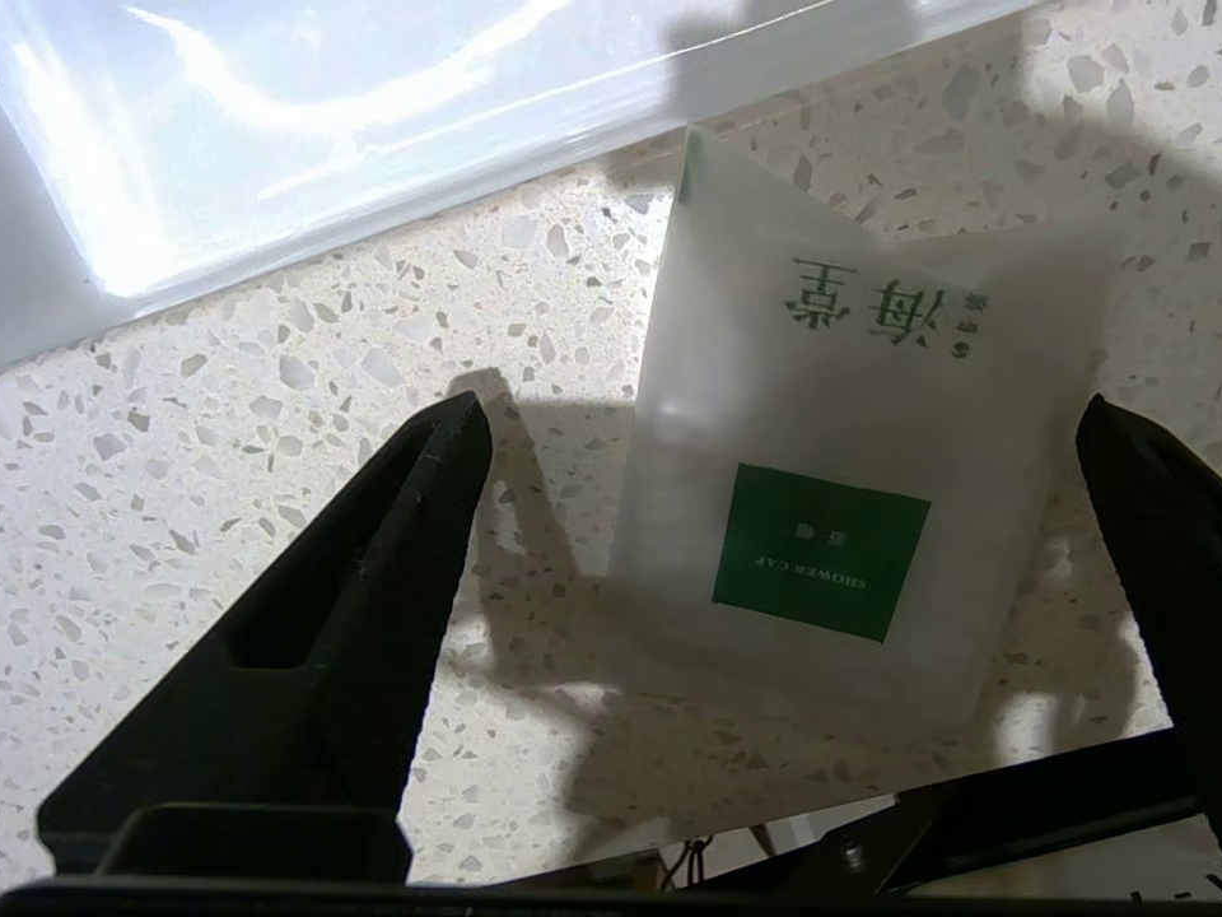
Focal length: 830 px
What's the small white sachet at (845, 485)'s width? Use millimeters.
68 millimeters

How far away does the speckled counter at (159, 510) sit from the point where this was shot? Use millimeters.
145 millimeters

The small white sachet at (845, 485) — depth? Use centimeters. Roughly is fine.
13 centimeters

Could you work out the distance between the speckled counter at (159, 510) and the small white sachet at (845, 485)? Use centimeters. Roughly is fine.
12 centimeters

